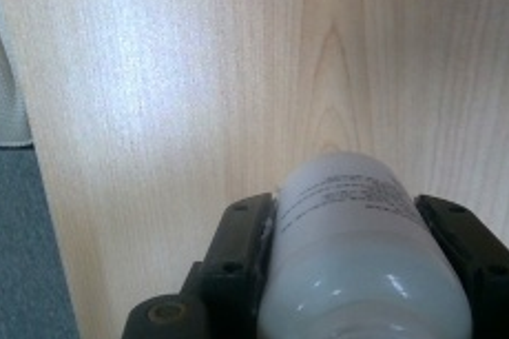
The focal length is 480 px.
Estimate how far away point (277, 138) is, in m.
0.20
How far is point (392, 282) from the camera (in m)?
0.07
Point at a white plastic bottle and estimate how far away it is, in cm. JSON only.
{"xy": [364, 320], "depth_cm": 6.4}
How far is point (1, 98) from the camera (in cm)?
25.0
